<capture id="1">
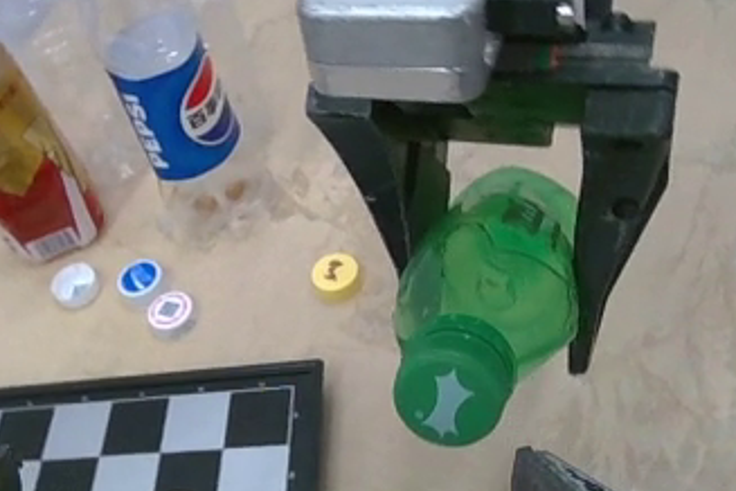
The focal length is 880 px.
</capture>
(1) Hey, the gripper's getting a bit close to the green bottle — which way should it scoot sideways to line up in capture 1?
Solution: Right.
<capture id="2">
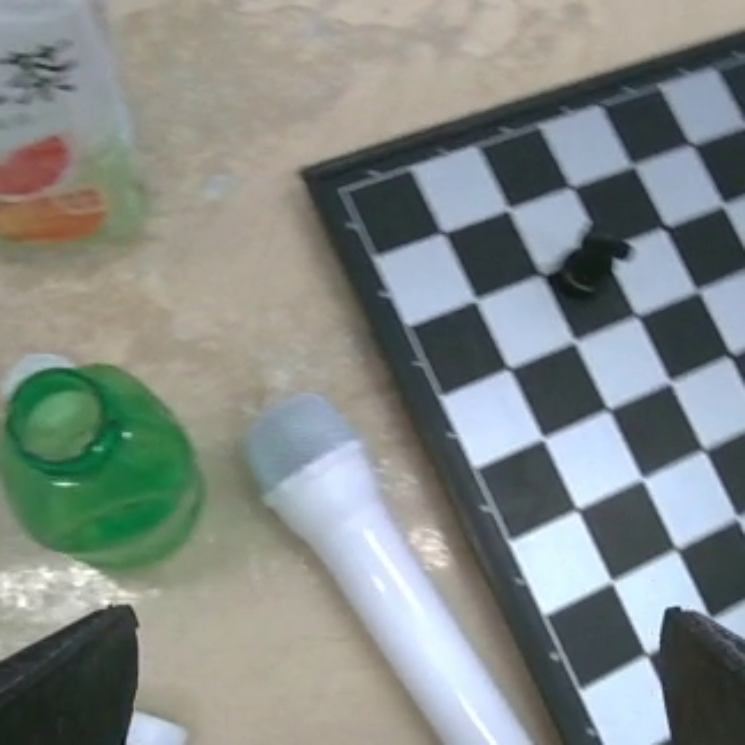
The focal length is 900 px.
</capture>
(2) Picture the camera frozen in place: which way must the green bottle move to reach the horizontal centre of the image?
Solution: Right.
